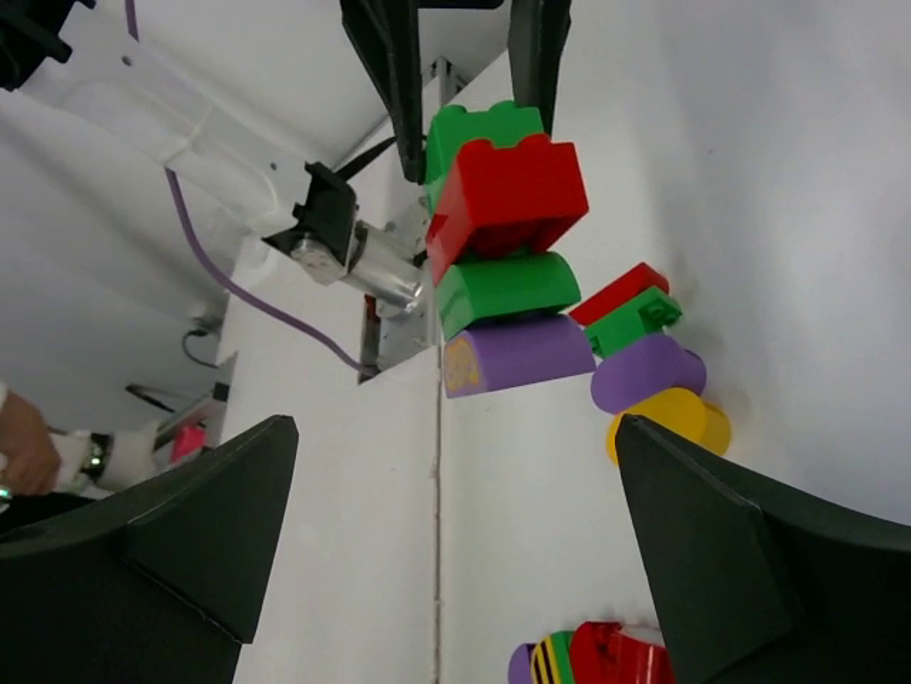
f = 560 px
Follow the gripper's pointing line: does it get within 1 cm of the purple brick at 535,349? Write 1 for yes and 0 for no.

0

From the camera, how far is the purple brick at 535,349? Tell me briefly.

The purple brick at 535,349 sits about 15 cm away.

